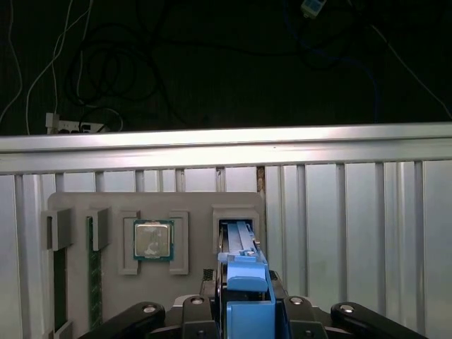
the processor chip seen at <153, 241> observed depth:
25.6 cm
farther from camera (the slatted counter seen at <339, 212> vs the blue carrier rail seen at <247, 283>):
The slatted counter
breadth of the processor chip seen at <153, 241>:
3.7 cm
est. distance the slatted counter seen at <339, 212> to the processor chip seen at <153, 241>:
18.3 cm
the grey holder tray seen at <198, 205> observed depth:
26.9 cm
